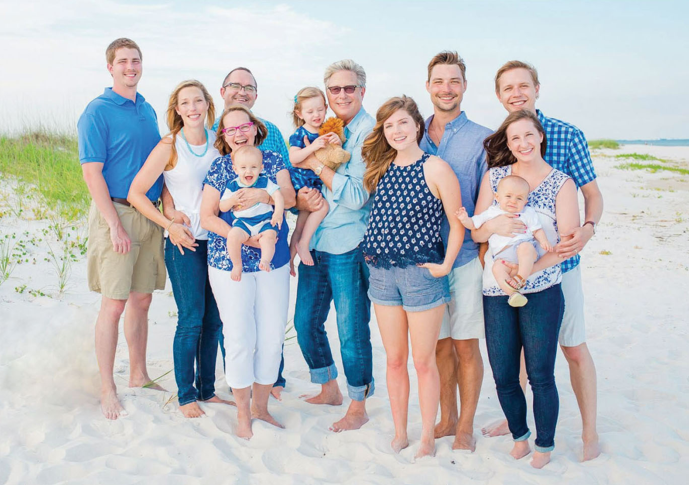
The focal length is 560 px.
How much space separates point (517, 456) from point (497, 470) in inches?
8.2

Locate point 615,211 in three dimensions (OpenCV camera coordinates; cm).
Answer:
(648, -75, 1334)

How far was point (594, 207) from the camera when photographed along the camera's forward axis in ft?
11.0

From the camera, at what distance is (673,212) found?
1322cm

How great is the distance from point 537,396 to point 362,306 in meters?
1.22

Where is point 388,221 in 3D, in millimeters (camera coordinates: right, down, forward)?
(257, -120, 3217)

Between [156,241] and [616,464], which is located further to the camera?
[156,241]

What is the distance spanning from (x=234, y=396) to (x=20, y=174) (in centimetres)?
756

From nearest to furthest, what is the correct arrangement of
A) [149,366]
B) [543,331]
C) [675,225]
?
[543,331] → [149,366] → [675,225]

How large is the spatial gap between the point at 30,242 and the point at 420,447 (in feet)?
19.2

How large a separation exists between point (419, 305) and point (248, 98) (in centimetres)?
216

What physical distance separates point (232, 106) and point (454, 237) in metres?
1.63

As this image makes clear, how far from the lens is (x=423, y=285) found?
317cm

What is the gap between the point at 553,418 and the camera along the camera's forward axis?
3.19 m

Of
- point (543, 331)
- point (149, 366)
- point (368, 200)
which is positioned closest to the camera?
point (543, 331)

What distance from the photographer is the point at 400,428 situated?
3.51 m

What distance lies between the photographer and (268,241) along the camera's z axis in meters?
3.33

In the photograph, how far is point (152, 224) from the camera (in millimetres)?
3947

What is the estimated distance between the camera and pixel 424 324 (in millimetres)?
3209

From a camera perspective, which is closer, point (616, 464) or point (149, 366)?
point (616, 464)

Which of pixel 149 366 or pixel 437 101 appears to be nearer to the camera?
pixel 437 101

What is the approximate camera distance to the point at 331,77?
361cm

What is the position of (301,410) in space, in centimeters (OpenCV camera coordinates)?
(-32, 124, 411)
